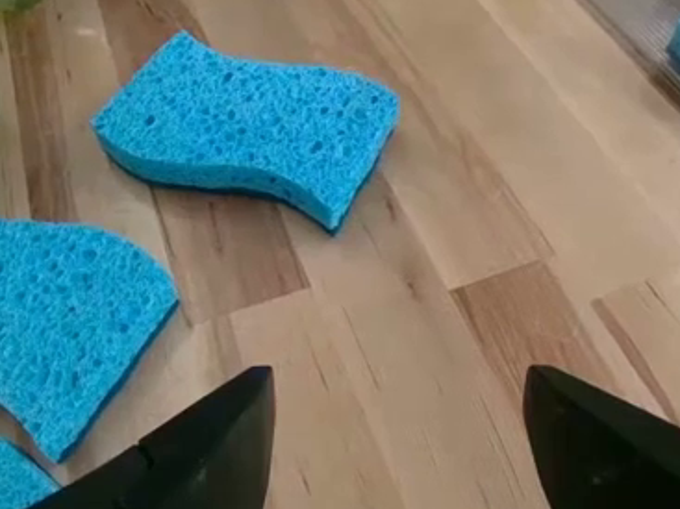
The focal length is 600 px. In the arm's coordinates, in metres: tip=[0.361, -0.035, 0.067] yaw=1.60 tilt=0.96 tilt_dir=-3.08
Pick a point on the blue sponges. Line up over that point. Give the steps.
Blue sponges: at (252, 123)
Where the gripper would land: (399, 501)
Offset right in the image ≈ -0.052 m
Offset up in the image ≈ 0.135 m
Image right, in the arm's axes = (cos(yaw), sin(yaw)) = (cos(1.60), sin(1.60)) = (-0.029, 1.000)
Image up, in the arm's axes = (-sin(yaw), cos(yaw)) = (-1.000, -0.029)
Move = offset right × image right + offset up × image up = -0.052 × (-0.029, 1.000) + 0.135 × (-1.000, -0.029) = (-0.133, -0.056) m
Goal = tip + move = (0.361, -0.035) + (-0.133, -0.056) = (0.228, -0.091) m
Length of the move = √((-0.133)² + (-0.056)²) = 0.144 m
Lined up before the move (within 0.02 m)? 0.144 ≥ 0.02, so no
